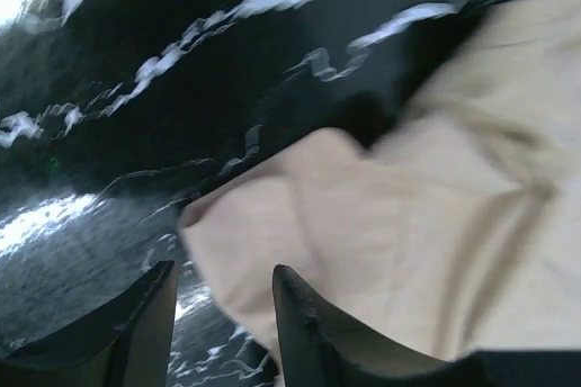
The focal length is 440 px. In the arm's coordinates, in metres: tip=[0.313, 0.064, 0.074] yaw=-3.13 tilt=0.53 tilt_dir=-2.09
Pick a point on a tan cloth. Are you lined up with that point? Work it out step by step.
Tan cloth: at (447, 237)
Spot straight below the gripper: (184, 201)
Gap right in the picture ≈ 0.163 m
Gap up in the picture ≈ -0.039 m
Picture right, in the arm's axes = (cos(yaw), sin(yaw)) = (cos(-3.13), sin(-3.13)) = (-1.000, -0.012)
Picture up, in the arm's axes = (-sin(yaw), cos(yaw)) = (0.012, -1.000)
Move = gap right · picture right + gap up · picture up = 0.163 · (-1.000, -0.012) + (-0.039) · (0.012, -1.000) = (-0.163, 0.037) m
Goal = tip + move = (0.313, 0.064) + (-0.163, 0.037) = (0.150, 0.101) m
Distance to move = √((-0.163)² + 0.037²) = 0.167 m
Lined up (within 0.02 m)? 0.167 ≥ 0.02, so no
